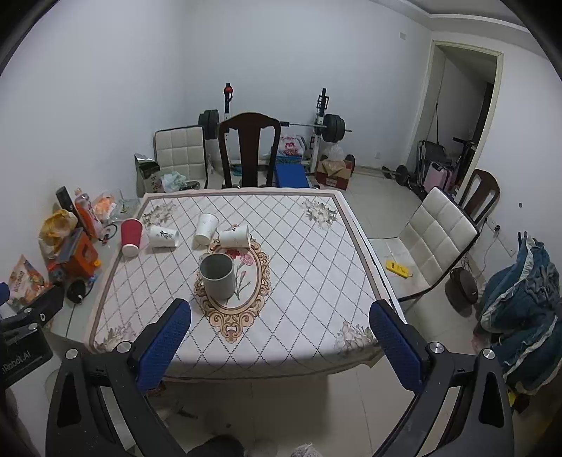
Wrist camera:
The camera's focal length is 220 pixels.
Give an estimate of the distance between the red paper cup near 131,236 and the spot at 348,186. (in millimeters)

2440 millimeters

